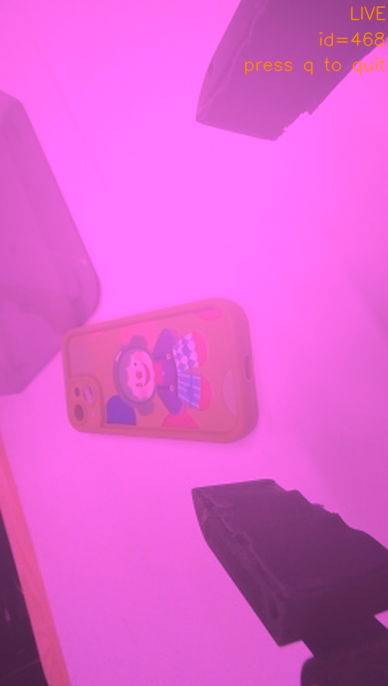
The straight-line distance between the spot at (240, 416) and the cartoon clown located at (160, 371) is 0.056 m.
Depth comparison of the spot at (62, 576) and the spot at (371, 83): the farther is the spot at (62, 576).
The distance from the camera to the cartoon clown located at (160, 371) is 0.207 m.
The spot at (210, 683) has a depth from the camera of 0.209 m.
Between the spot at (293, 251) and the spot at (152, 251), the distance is 0.092 m.
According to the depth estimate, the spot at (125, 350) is 0.225 m from the camera.
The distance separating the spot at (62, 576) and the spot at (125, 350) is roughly 0.221 m.
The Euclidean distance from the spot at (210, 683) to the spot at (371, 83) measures 0.325 m.
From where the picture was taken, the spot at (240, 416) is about 0.176 m away.
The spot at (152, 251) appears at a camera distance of 0.221 m.
